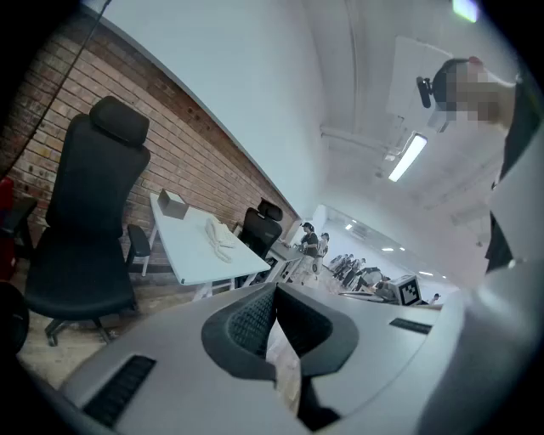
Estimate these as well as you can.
Input: Is point (388,230) farther from the camera than point (174,235), or is it the other way around?
Output: point (388,230)
Input: Find the distance between point (221,215) and the camera.
Output: 1.38 m
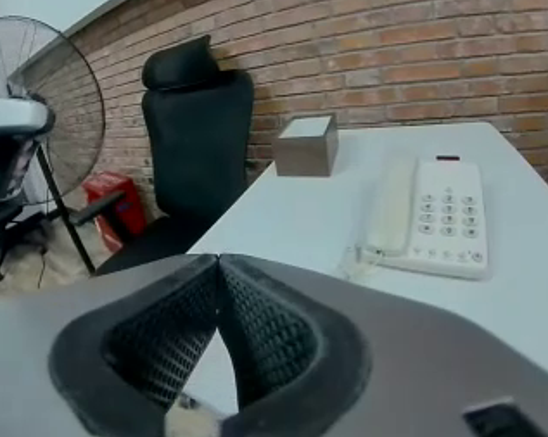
Input: Is point (52,223) farther from the camera than point (168,87), or is it the other way around?
Output: point (52,223)
Input: Find the distance between point (54,278) and the camera.
Output: 1.53 m
